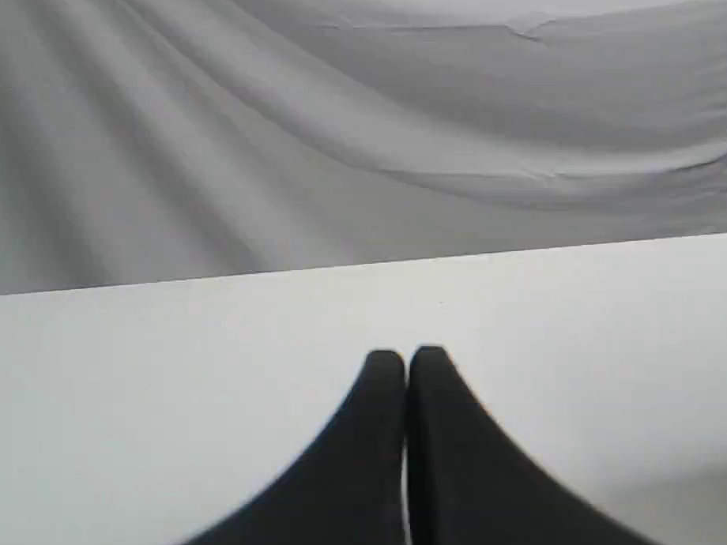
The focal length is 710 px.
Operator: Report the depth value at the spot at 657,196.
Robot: 945 mm.
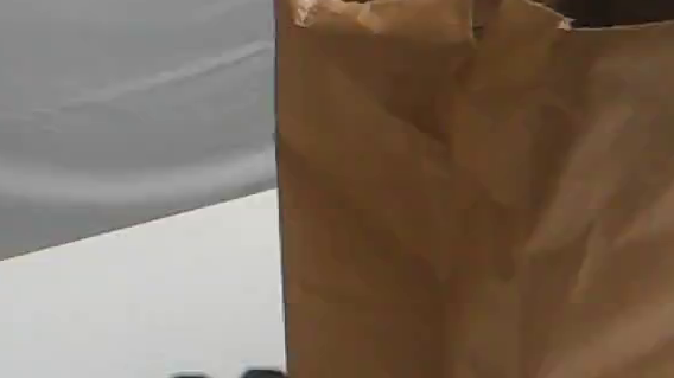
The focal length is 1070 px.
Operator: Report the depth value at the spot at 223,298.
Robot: 679 mm.
